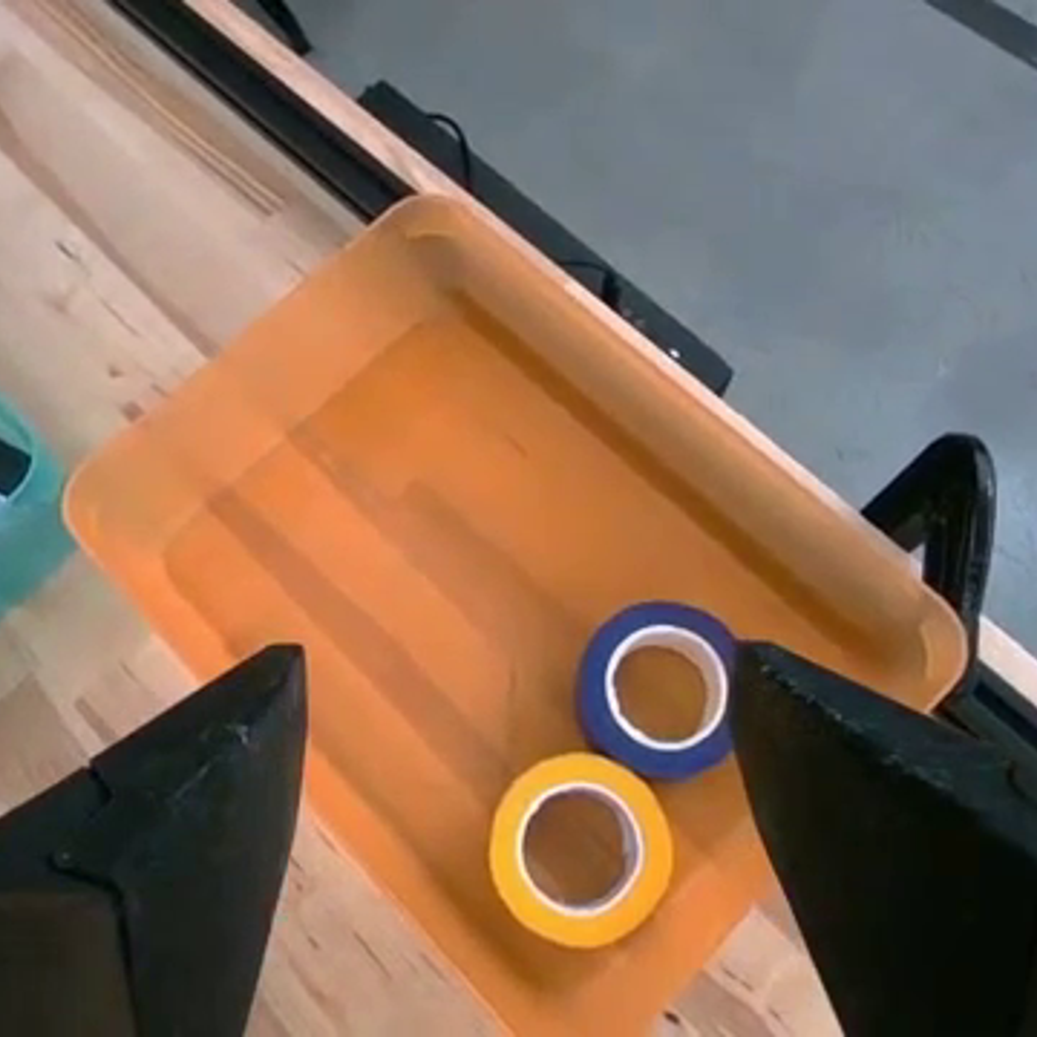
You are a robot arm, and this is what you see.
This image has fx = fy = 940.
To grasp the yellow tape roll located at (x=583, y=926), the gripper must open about 60 millimeters.
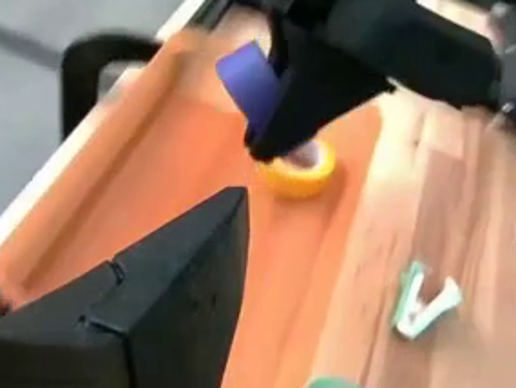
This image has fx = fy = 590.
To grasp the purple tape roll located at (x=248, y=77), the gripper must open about 25 millimeters.
